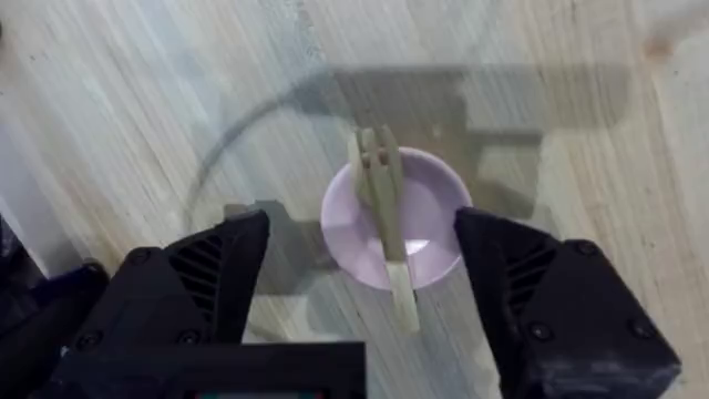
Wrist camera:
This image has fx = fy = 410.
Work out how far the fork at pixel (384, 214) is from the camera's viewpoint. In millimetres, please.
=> 203mm.
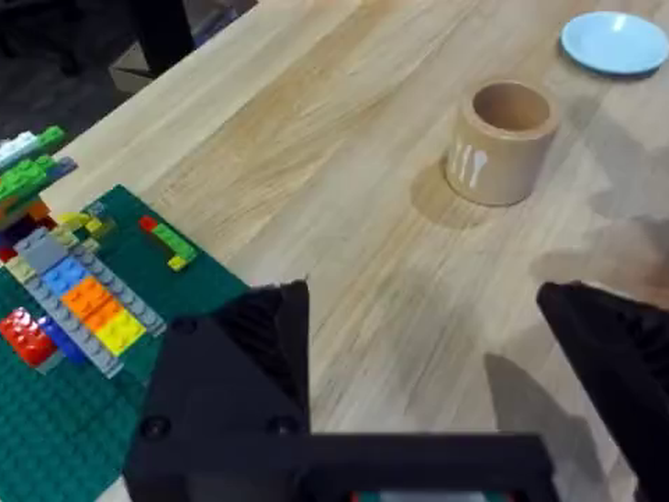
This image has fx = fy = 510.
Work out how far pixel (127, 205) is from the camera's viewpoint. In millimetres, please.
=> 339mm.
